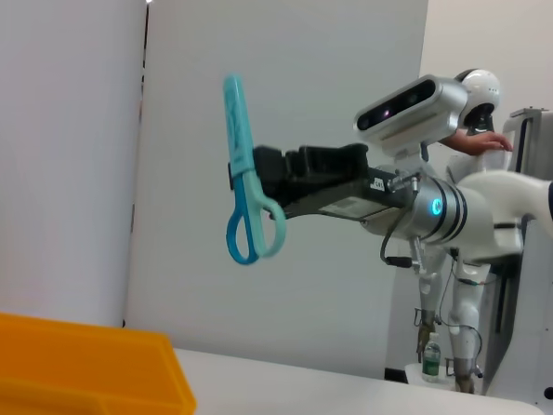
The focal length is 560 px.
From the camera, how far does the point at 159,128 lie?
2.692 feet

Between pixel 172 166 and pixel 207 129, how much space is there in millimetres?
75

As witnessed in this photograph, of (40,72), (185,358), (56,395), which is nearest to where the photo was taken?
(56,395)

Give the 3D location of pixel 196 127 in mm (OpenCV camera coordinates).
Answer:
(-115, -116, 811)

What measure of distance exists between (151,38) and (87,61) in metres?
0.17

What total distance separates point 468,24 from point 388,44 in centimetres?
172.0

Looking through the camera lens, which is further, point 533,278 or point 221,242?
point 533,278

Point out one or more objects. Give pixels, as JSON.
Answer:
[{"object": "scissors", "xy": [245, 195]}]

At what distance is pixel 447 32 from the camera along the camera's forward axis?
7.548 feet

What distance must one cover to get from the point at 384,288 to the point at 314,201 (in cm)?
42.8

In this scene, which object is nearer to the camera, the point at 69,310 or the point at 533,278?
the point at 69,310

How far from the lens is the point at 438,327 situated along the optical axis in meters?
2.15

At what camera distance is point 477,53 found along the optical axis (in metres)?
2.29

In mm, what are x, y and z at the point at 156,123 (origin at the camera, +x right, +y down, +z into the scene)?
(-174, -122, 821)

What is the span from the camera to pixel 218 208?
81.7cm

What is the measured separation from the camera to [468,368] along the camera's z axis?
174.7 centimetres

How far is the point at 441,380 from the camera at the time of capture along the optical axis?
208.5cm

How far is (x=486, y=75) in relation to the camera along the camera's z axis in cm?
196.3
